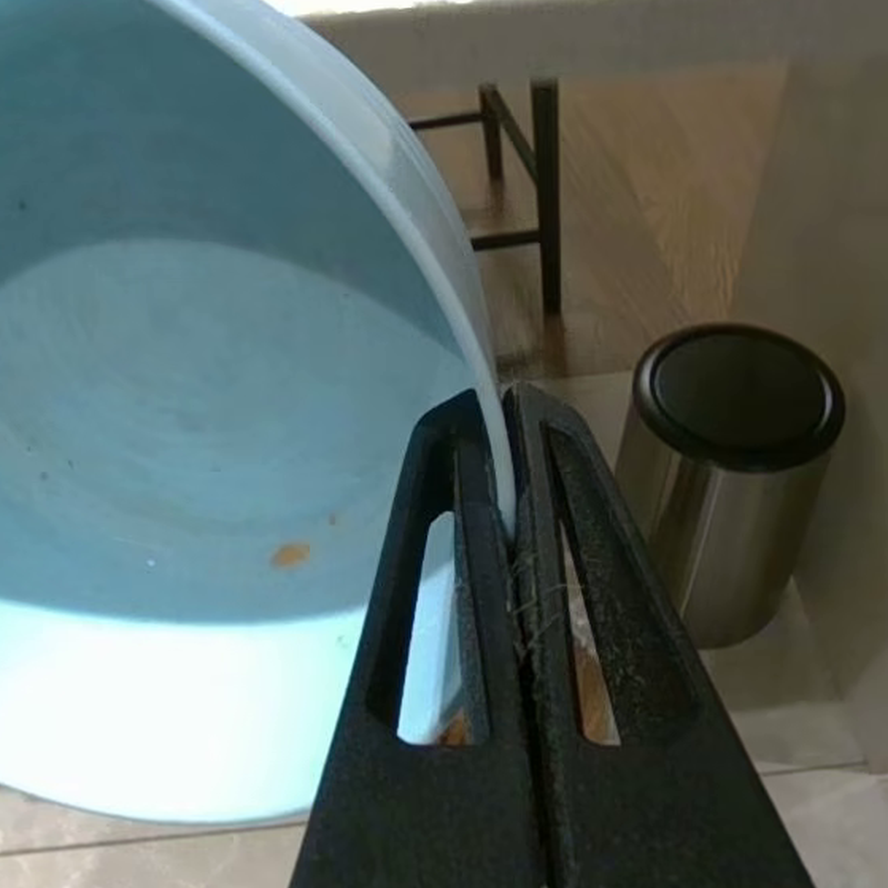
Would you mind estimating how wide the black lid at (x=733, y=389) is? Approximately 19.8 cm.
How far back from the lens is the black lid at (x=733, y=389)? Approximately 100.1 cm.
